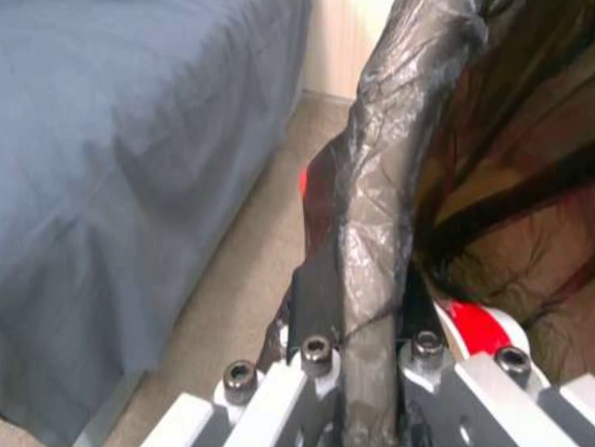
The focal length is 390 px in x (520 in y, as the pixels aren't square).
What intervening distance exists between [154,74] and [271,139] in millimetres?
248

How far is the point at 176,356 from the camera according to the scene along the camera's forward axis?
1.875 feet

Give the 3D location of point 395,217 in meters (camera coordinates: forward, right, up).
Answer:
(0.110, 0.028, 0.001)

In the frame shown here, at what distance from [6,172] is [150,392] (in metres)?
0.326

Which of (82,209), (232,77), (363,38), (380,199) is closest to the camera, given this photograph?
(380,199)

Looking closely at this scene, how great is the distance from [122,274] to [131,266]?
0.012 meters

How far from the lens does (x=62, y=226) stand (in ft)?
0.962

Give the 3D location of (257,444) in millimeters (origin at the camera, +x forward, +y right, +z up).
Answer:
(76, -8, -33)

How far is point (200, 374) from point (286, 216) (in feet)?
0.884

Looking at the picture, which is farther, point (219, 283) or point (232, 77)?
point (219, 283)

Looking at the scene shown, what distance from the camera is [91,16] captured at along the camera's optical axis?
473 millimetres

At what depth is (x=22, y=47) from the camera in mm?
414

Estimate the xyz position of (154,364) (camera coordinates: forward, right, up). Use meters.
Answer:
(0.412, -0.150, -0.112)

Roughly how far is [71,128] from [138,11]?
0.671 feet

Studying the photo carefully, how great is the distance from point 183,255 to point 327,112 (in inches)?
24.03

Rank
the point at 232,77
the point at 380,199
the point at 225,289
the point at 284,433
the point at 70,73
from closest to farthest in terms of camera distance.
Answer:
1. the point at 284,433
2. the point at 380,199
3. the point at 70,73
4. the point at 232,77
5. the point at 225,289

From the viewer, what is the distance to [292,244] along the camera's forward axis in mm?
690

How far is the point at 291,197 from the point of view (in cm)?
76.5

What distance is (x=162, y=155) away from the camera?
385mm

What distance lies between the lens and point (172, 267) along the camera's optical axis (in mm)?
413

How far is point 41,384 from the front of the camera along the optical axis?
12.43 inches

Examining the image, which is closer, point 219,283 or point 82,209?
point 82,209

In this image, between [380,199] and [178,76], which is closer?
[380,199]
